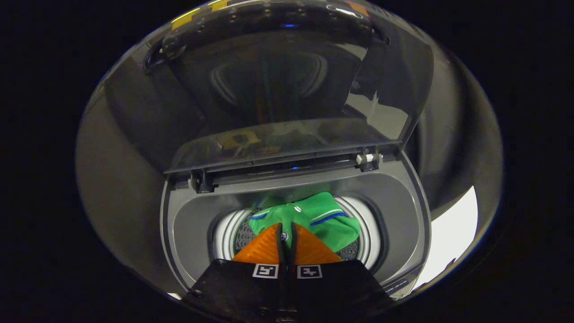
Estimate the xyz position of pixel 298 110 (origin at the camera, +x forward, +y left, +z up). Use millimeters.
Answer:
(122, -7, 59)

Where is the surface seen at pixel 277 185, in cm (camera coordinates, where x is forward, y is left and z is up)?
(18.1, 1.7, -2.6)

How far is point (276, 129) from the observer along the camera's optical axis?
139mm

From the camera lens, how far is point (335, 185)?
0.195 m

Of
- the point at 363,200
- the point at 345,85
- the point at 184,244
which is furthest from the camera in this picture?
the point at 363,200

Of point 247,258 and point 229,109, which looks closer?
point 247,258

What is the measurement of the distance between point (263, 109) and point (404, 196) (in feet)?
0.724

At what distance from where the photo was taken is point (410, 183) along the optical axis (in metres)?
0.161

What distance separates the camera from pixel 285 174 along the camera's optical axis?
19.0cm

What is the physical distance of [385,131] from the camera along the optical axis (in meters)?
0.152

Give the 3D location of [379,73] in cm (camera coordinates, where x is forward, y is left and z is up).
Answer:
(8.7, -8.1, 9.9)

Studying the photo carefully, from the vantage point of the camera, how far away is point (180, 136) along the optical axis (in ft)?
0.394

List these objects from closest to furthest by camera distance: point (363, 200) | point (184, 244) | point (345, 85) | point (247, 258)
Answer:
point (247, 258)
point (345, 85)
point (184, 244)
point (363, 200)

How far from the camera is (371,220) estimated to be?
21.9cm

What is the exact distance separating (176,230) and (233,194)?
0.111 meters

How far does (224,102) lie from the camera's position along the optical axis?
0.342 ft

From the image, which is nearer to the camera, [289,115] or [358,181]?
[289,115]

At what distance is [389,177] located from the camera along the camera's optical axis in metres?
0.177

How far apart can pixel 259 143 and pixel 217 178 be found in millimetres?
91

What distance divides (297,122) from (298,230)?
4.53 inches

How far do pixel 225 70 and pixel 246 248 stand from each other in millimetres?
154

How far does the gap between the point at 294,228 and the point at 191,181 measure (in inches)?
5.83
